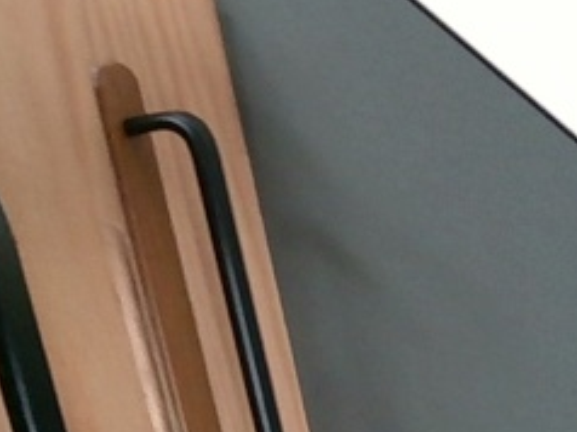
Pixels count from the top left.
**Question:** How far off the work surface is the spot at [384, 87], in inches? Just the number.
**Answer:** 0.0

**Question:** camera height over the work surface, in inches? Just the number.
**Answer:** 18.0

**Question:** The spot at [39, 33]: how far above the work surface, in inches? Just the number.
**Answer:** 6.8

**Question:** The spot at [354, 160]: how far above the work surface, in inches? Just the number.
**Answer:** 0.0

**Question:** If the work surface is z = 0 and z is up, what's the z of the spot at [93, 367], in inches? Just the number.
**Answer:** 7.6

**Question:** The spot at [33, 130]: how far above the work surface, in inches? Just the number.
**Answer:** 7.6

